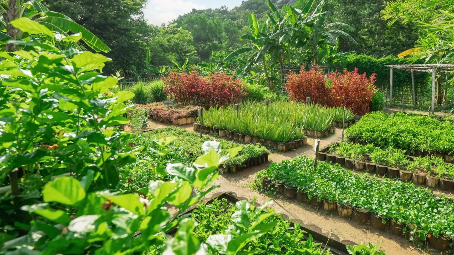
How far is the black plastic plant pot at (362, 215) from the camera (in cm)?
358.8
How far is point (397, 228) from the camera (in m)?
3.332
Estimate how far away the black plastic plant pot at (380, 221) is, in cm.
345.9
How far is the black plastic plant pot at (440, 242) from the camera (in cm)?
306.4
